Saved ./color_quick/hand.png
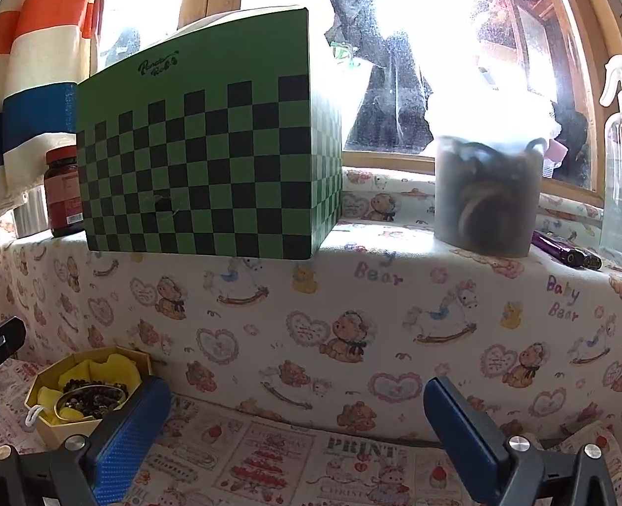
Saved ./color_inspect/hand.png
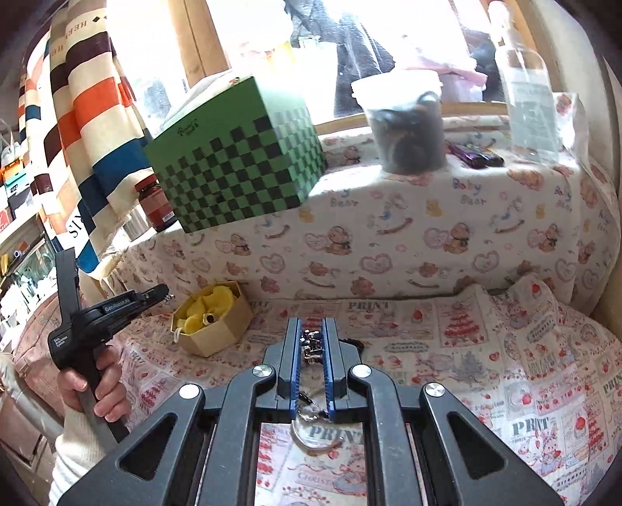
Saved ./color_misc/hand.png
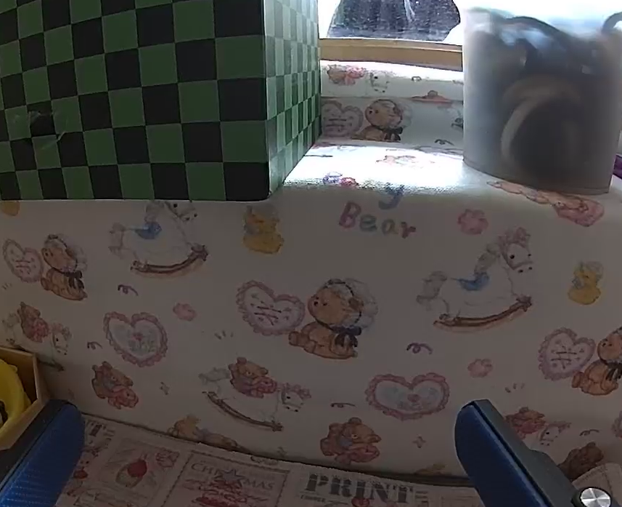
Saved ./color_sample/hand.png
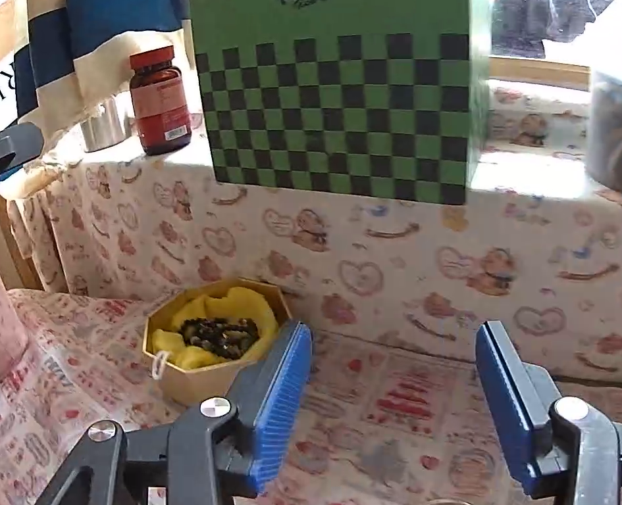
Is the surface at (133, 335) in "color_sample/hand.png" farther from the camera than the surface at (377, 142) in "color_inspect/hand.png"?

yes

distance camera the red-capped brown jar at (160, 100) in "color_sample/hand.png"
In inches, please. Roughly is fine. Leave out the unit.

14

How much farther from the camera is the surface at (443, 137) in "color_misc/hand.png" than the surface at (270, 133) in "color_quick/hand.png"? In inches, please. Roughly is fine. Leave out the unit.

4

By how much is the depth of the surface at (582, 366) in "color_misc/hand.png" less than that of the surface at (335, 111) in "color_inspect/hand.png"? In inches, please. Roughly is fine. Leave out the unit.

17

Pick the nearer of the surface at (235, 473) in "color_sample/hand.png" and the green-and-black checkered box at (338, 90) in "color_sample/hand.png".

surface at (235, 473) in "color_sample/hand.png"

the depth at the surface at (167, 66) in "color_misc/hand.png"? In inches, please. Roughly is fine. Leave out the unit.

5

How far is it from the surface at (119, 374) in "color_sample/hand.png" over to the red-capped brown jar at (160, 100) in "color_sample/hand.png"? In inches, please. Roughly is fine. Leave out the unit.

10

